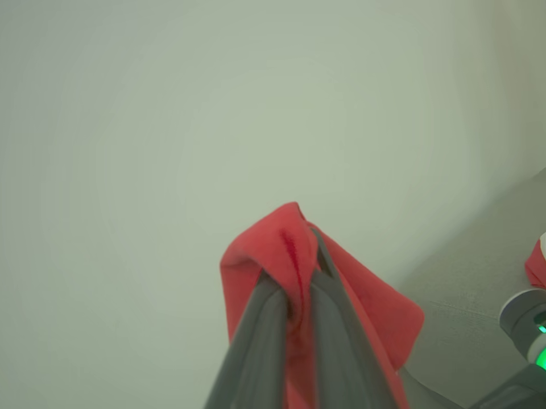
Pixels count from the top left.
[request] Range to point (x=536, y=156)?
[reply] about 38.9 inches
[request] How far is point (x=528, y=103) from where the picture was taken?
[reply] about 37.9 inches
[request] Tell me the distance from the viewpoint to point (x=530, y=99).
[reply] about 38.2 inches
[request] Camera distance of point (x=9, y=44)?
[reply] about 15.9 inches
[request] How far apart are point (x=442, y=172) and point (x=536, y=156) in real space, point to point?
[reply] about 24.1 inches
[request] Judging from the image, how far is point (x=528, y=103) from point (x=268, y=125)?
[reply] about 44.9 inches
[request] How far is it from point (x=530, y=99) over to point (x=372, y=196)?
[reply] about 36.8 inches
